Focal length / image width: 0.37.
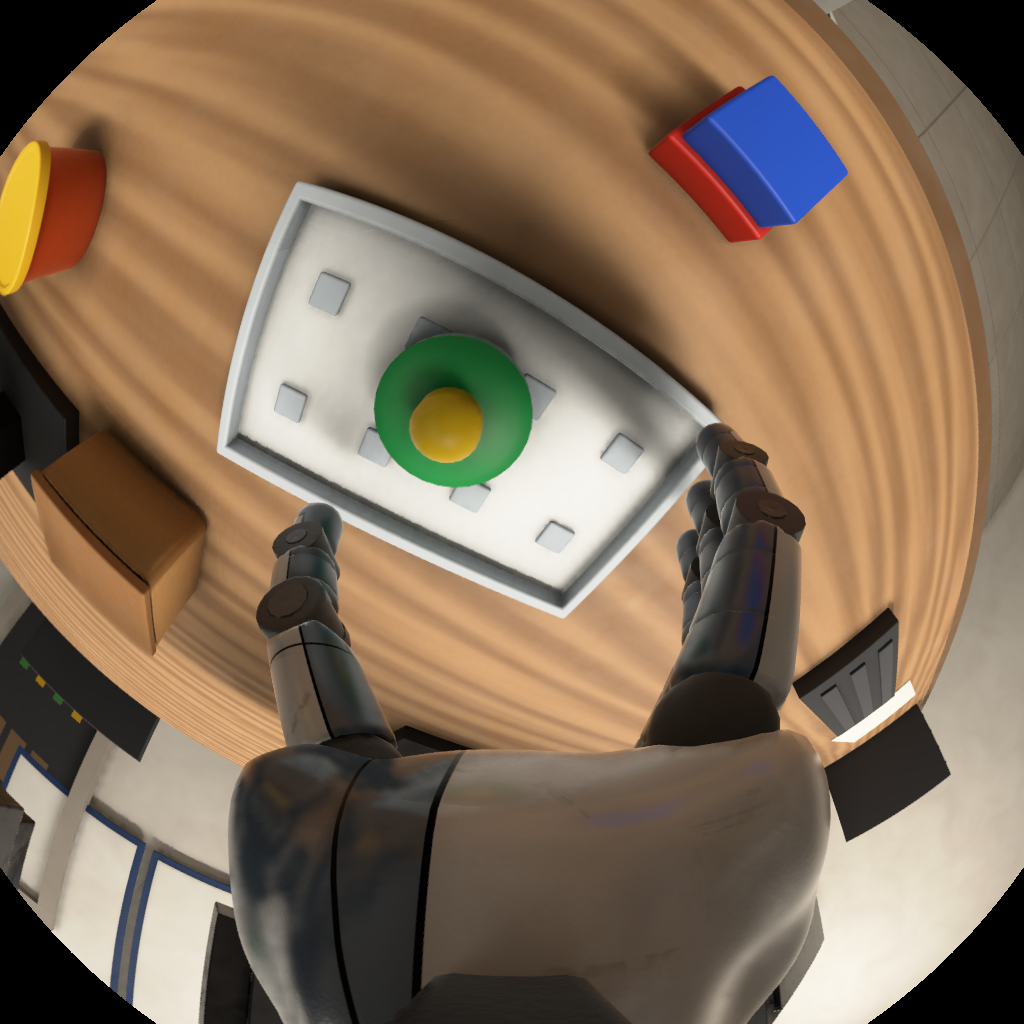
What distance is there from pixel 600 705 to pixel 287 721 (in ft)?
1.045

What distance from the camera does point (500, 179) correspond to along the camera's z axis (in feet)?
0.363

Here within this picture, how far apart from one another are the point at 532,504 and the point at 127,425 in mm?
288

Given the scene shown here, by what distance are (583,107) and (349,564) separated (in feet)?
0.899

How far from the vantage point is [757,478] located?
80mm

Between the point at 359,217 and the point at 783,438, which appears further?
the point at 783,438

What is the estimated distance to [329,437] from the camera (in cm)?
16.5

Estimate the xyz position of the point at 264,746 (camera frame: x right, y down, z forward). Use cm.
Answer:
(-42.8, 40.5, 46.1)

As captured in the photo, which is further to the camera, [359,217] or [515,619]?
[515,619]

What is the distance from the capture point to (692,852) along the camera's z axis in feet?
0.064

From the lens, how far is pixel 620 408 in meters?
0.158

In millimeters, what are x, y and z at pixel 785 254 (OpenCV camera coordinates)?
(132, -124, 117)

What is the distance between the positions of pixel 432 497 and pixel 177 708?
29.77 inches

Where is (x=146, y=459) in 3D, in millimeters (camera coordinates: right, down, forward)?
(-259, -37, 175)

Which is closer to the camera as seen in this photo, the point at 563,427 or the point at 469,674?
the point at 563,427

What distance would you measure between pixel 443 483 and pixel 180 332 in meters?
0.180

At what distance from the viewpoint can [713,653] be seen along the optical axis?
0.044 metres

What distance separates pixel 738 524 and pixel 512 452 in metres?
0.096

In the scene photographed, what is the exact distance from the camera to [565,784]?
29mm

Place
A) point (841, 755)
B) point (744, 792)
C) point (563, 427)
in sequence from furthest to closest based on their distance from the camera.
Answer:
point (841, 755) → point (563, 427) → point (744, 792)

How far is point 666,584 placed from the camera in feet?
0.746

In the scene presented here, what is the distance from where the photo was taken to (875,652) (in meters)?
0.273

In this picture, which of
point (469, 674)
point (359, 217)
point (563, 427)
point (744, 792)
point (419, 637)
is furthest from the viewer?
point (469, 674)
